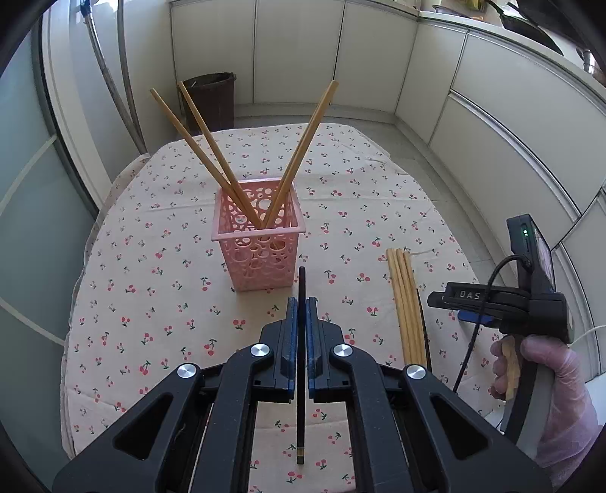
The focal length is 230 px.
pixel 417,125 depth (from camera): 98 centimeters.
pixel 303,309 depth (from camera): 11 centimeters.
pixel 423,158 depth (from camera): 102 centimeters.
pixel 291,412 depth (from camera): 19 centimeters.
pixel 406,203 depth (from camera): 38 centimeters.
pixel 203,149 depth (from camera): 43 centimeters.
